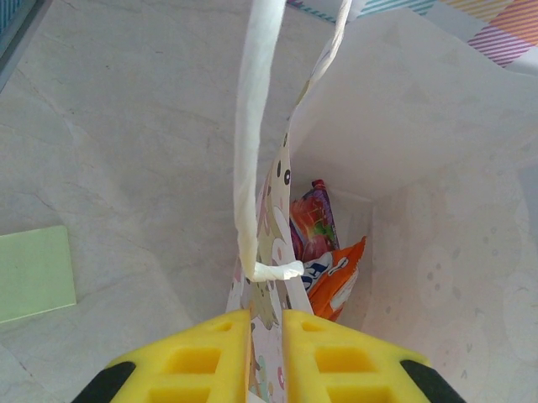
Operator: Would the green note sit on the right once the photo is rotated through 180 degrees?
Robot: yes
Operator: Say the green note is blown rightward. Does it drift toward the middle or the edge of the image?
Robot: the middle
